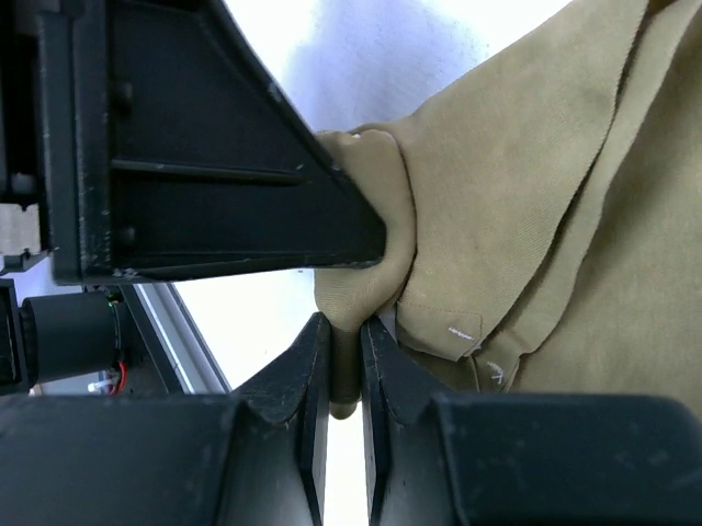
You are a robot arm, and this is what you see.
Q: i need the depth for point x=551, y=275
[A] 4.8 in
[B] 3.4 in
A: A
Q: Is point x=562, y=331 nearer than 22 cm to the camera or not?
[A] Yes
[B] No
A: A
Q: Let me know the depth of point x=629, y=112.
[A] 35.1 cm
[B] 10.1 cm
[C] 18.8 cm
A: B
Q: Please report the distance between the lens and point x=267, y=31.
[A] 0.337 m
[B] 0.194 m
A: B
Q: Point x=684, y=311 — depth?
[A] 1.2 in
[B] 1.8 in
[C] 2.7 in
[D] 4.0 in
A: D
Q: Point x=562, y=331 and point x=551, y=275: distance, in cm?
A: 1.7 cm.
